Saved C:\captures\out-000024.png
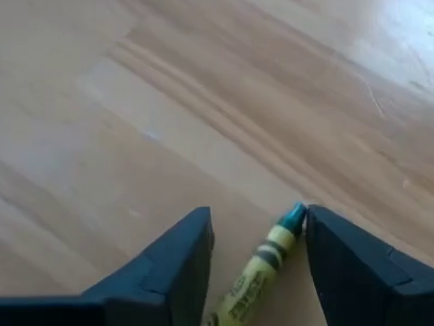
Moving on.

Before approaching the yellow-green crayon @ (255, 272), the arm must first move 0.2 centimetres left and 0.6 centimetres down.
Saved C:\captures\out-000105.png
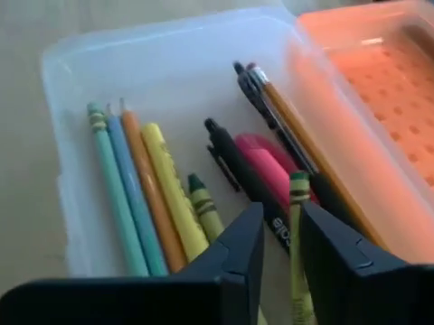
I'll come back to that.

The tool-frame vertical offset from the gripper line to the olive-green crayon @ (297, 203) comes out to 0.7 centimetres up.
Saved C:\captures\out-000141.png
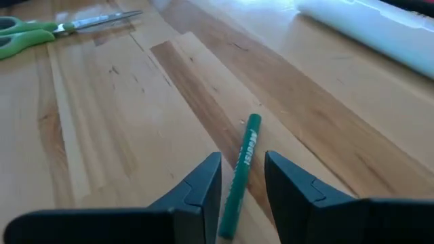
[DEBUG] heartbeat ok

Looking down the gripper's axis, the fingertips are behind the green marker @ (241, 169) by 1.1 centimetres.
